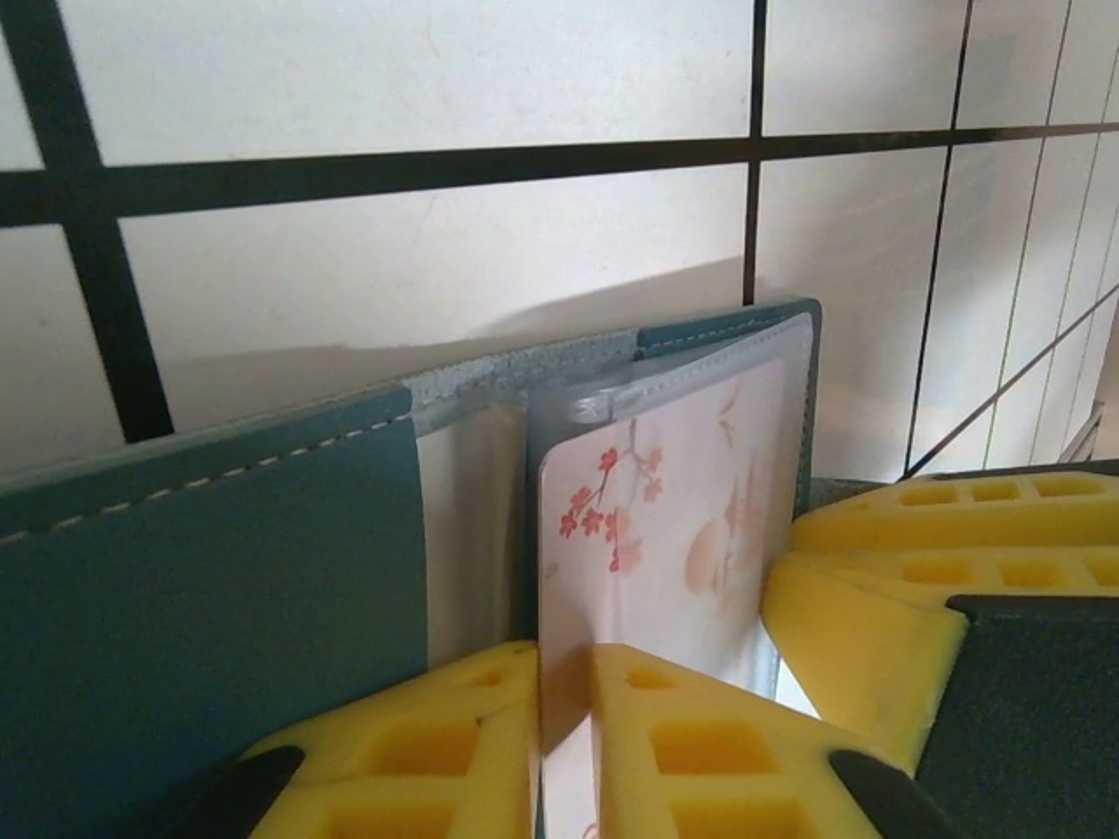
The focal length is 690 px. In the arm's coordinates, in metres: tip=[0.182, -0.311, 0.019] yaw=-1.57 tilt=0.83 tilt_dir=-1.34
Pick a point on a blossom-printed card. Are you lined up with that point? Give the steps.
Blossom-printed card: at (654, 499)
Going straight down, the gripper lands at: (566, 675)
Error right in the image ≈ 0.017 m
Error up in the image ≈ 0.021 m
Image right, in the arm's axes = (cos(yaw), sin(yaw)) = (cos(-1.57), sin(-1.57)) = (0.001, -1.000)
Image up, in the arm's axes = (-sin(yaw), cos(yaw)) = (1.000, 0.001)
Move = error right × image right + error up × image up = 0.017 × (0.001, -1.000) + 0.021 × (1.000, 0.001) = (0.021, -0.017) m
Target = tip + move = (0.182, -0.311) + (0.021, -0.017) = (0.203, -0.328) m
Length of the move = √(0.021² + (-0.017)²) = 0.027 m
Lined up (within 0.02 m)? 0.027 ≥ 0.02, so no
